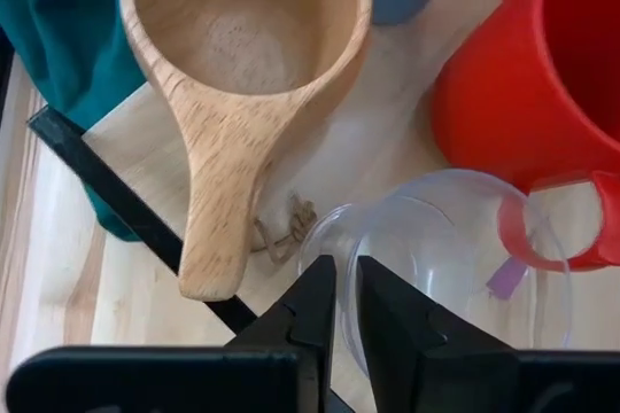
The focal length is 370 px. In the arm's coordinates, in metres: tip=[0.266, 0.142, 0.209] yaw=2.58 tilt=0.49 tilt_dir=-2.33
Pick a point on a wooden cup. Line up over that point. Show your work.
Wooden cup: at (252, 62)
Where the gripper would land: (303, 265)
Offset right in the image ≈ -0.035 m
Offset up in the image ≈ 0.099 m
Image right, in the arm's axes = (cos(yaw), sin(yaw)) = (cos(2.58), sin(2.58)) = (-0.846, 0.533)
Image up, in the arm's axes = (-sin(yaw), cos(yaw)) = (-0.533, -0.846)
Move = offset right × image right + offset up × image up = -0.035 × (-0.846, 0.533) + 0.099 × (-0.533, -0.846) = (-0.023, -0.102) m
New position = tip + move = (0.266, 0.142) + (-0.023, -0.102) = (0.243, 0.040) m
Length of the move = √((-0.023)² + (-0.102)²) = 0.105 m
Already lined up (within 0.02 m)? 0.105 ≥ 0.02, so no
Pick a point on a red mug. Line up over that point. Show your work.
Red mug: at (558, 101)
Where the gripper would land: (303, 265)
Offset right in the image ≈ 0.062 m
Offset up in the image ≈ 0.051 m
Image right, in the arm's axes = (cos(yaw), sin(yaw)) = (cos(2.58), sin(2.58)) = (-0.846, 0.533)
Image up, in the arm's axes = (-sin(yaw), cos(yaw)) = (-0.533, -0.846)
Move = offset right × image right + offset up × image up = 0.062 × (-0.846, 0.533) + 0.051 × (-0.533, -0.846) = (-0.080, -0.010) m
New position = tip + move = (0.266, 0.142) + (-0.080, -0.010) = (0.186, 0.132) m
Length of the move = √((-0.080)² + (-0.010)²) = 0.081 m
Already lined up (within 0.02 m)? 0.081 ≥ 0.02, so no
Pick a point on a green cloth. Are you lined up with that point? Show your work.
Green cloth: at (66, 34)
Where the gripper would land: (303, 265)
Offset right in the image ≈ -0.195 m
Offset up in the image ≈ 0.184 m
Image right, in the arm's axes = (cos(yaw), sin(yaw)) = (cos(2.58), sin(2.58)) = (-0.846, 0.533)
Image up, in the arm's axes = (-sin(yaw), cos(yaw)) = (-0.533, -0.846)
Move = offset right × image right + offset up × image up = -0.195 × (-0.846, 0.533) + 0.184 × (-0.533, -0.846) = (0.067, -0.260) m
New position = tip + move = (0.266, 0.142) + (0.067, -0.260) = (0.333, -0.118) m
Length of the move = √(0.067² + (-0.260)²) = 0.268 m
Lined up (within 0.02 m)? 0.268 ≥ 0.02, so no
